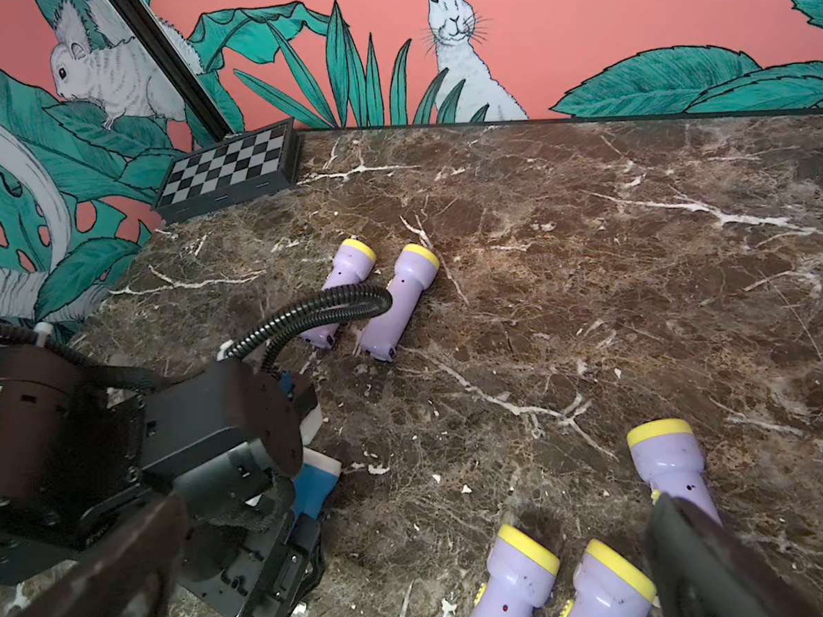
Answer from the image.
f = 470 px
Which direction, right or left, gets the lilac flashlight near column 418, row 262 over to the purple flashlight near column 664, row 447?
Right
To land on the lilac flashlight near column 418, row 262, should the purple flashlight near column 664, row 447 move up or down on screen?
Up
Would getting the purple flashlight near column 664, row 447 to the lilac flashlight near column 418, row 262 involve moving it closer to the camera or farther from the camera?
Farther
